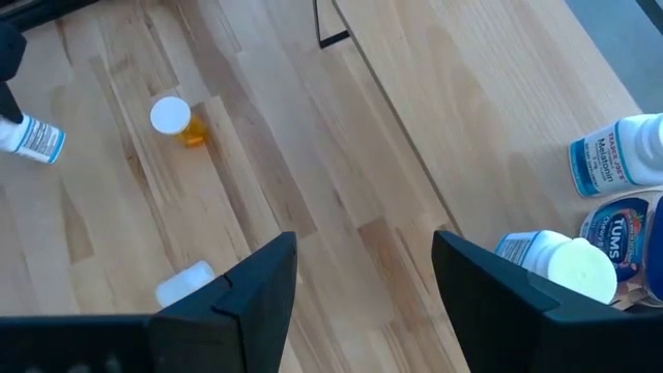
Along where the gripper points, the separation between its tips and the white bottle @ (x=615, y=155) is 13.3 centimetres.
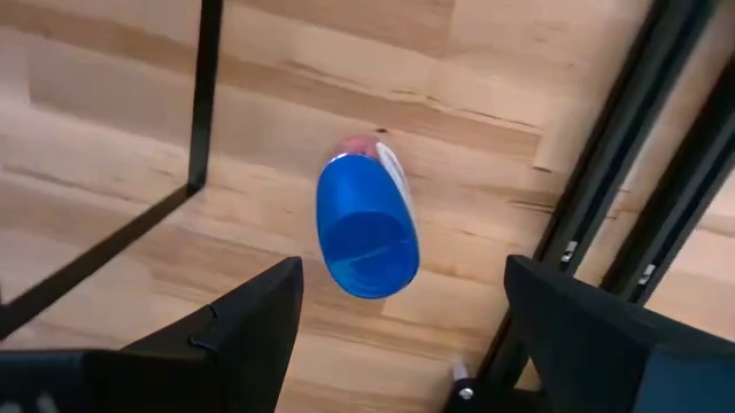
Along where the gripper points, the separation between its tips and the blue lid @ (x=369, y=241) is 4.2 centimetres.
